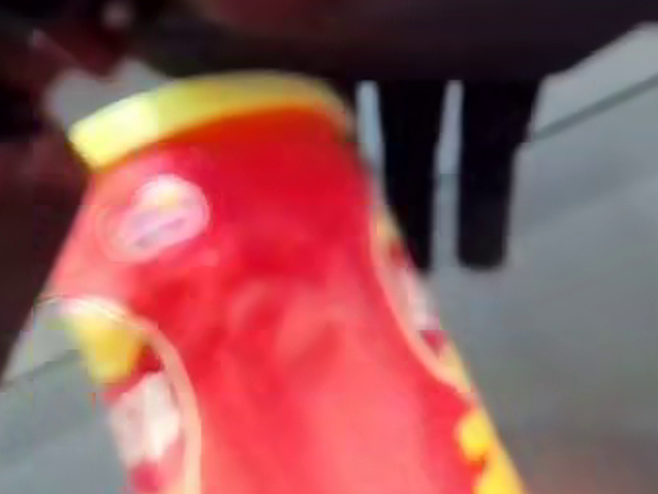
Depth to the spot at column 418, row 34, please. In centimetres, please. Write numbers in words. six centimetres
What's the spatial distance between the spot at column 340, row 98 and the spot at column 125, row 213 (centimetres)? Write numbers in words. four centimetres
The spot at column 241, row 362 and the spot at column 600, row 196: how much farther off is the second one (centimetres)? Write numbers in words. fourteen centimetres
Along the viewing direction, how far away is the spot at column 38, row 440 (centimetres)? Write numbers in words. thirty-five centimetres
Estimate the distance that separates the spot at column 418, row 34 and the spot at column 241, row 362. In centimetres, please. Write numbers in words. six centimetres
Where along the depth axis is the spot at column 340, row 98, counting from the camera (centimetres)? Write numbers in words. eleven centimetres
